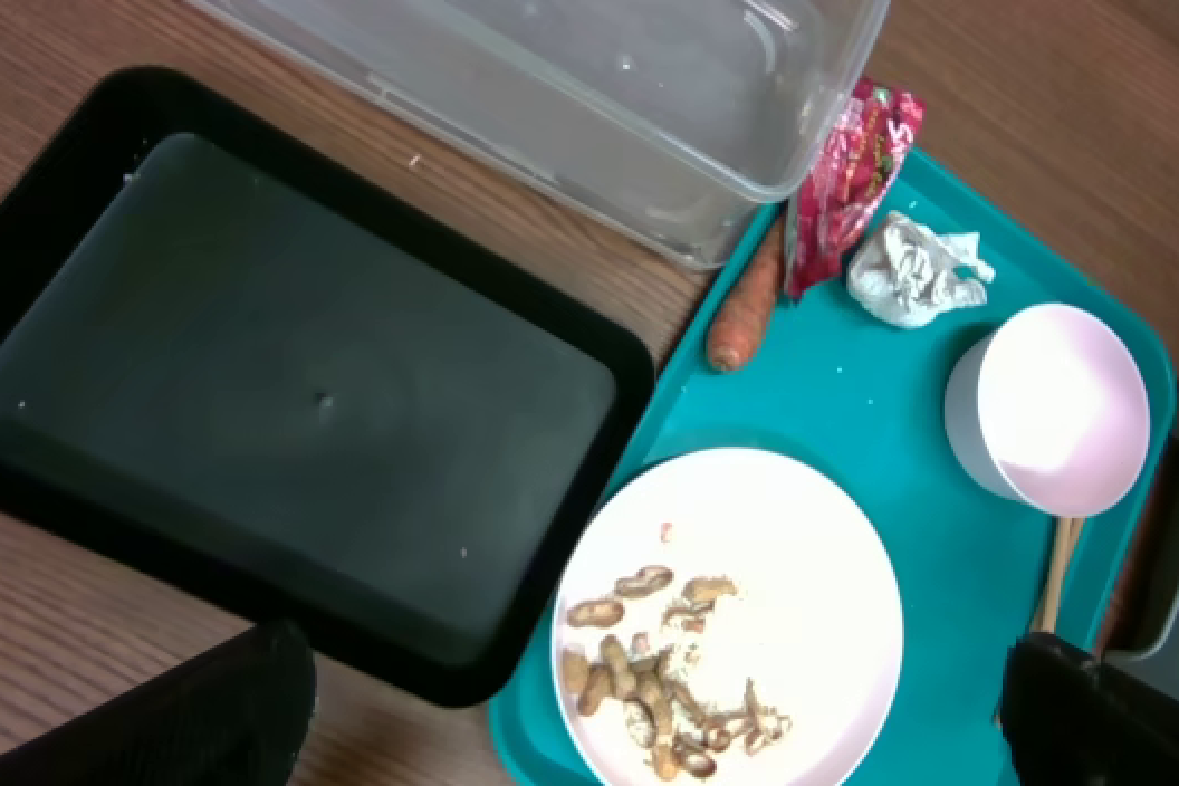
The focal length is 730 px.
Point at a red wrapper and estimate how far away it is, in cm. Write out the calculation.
Pixel: (834, 202)
Endpoints: (785, 289), (899, 91)
Size in pixels = sqrt((899 - 785)**2 + (289 - 91)**2) = 228 px
Actual size ~ 13.1 cm
Depth = focal length * actual size / size in pixels = 730 * 13.1 / 228 = 41.9 cm
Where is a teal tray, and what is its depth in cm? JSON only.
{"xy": [834, 398], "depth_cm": 41.4}
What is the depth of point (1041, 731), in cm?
8.7
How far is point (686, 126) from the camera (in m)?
0.412
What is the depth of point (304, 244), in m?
0.347
